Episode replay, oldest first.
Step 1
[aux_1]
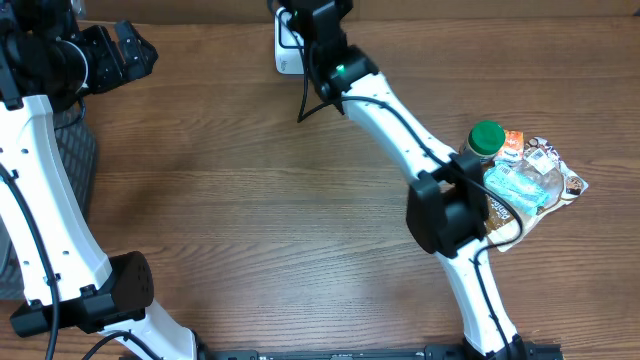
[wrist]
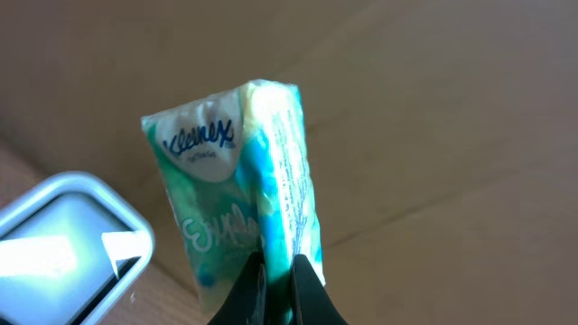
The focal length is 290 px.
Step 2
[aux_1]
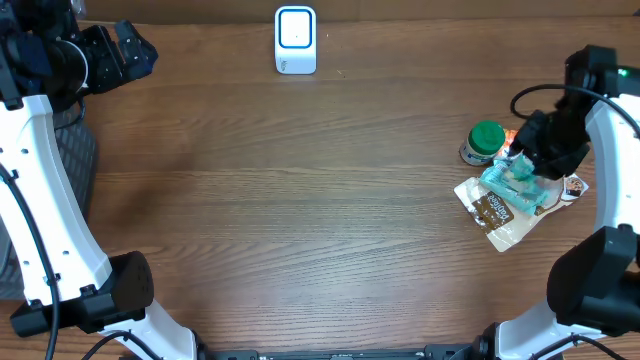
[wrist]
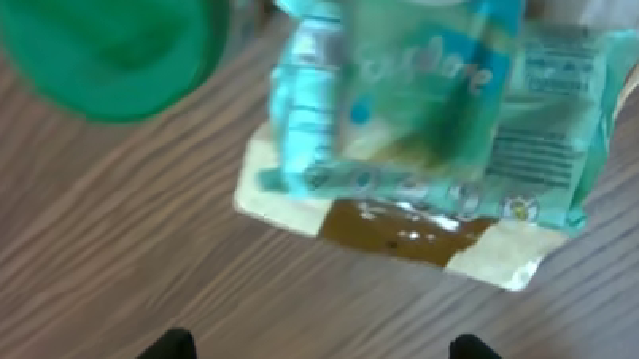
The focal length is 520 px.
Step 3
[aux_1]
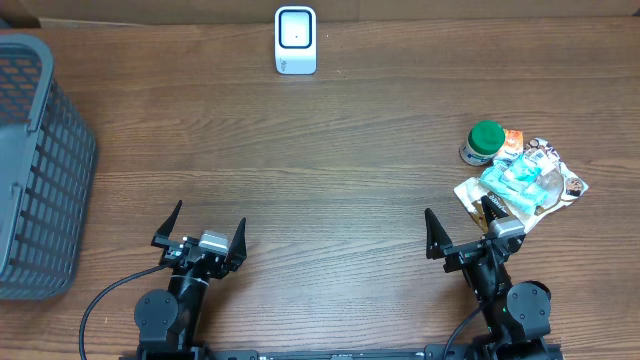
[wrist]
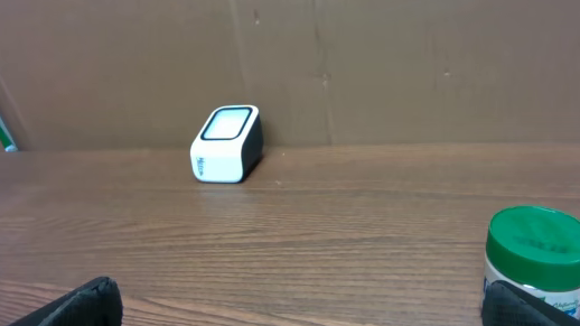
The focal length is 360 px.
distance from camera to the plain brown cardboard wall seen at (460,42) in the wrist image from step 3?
around 52 cm
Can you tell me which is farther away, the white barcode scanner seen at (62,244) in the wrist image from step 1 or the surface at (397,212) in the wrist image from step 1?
the surface at (397,212) in the wrist image from step 1
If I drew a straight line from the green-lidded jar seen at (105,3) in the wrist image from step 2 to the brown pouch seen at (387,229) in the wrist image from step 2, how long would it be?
around 16 cm
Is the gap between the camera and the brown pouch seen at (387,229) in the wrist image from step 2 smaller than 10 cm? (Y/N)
N
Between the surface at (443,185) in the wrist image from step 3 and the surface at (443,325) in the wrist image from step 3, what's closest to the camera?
the surface at (443,325) in the wrist image from step 3
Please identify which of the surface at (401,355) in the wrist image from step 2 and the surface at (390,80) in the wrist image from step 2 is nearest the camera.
the surface at (390,80) in the wrist image from step 2
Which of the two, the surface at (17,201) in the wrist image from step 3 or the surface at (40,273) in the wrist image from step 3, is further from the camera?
the surface at (17,201) in the wrist image from step 3
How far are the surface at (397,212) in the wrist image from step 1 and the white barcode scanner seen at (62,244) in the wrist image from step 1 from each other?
around 24 cm
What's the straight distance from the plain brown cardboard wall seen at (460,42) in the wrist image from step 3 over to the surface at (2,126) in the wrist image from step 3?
around 109 cm
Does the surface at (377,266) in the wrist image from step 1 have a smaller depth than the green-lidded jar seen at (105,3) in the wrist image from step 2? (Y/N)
N
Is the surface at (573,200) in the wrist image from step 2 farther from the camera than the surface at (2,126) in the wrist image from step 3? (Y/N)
N
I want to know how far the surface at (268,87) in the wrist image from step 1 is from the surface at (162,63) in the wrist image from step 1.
around 16 cm
